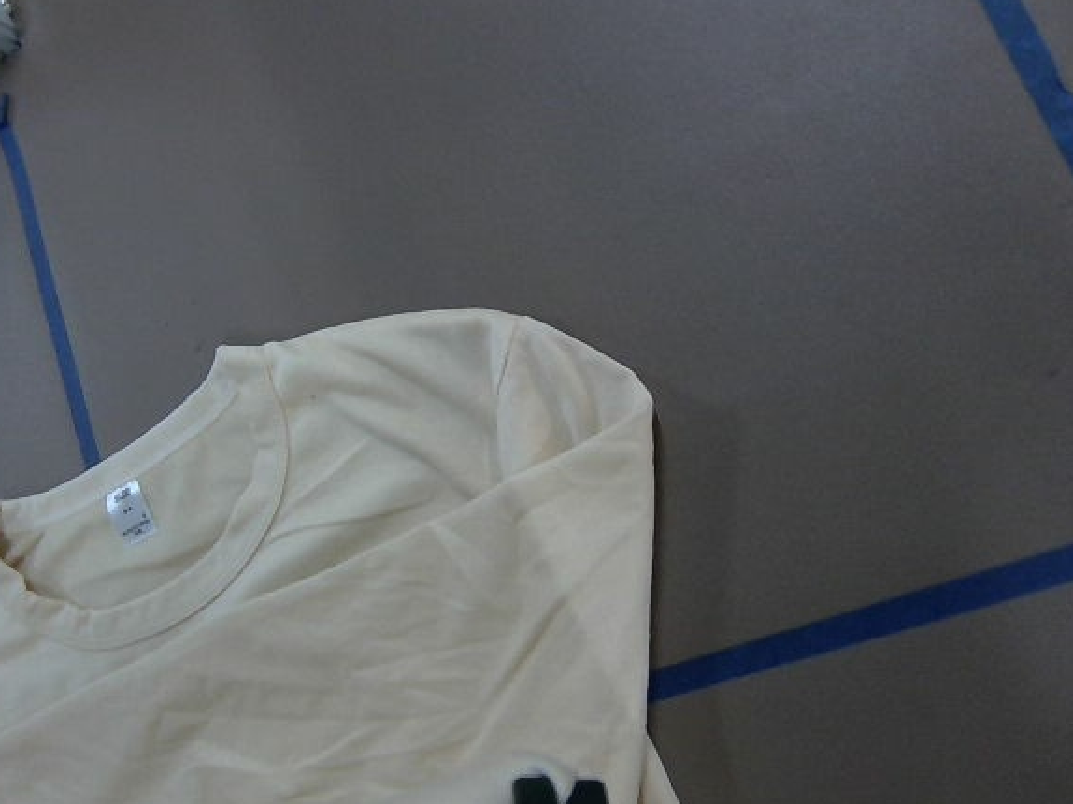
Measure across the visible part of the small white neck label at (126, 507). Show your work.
Actual span ≈ 2.6 cm
Edges: (119, 487), (140, 541)
Span in the image = √((140 - 119)² + (541 - 487)²) = 58 px
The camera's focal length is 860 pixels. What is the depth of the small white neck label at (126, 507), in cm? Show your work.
Distance = focal length · actual span / span in the image = 860 · 2.6 / 58 = 38.6 cm
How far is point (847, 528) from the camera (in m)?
0.275
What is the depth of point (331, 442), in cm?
34.3
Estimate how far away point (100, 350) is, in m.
0.401
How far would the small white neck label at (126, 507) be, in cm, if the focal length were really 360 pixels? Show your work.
Distance = focal length · actual span / span in the image = 360 · 2.6 / 58 = 16.1 cm
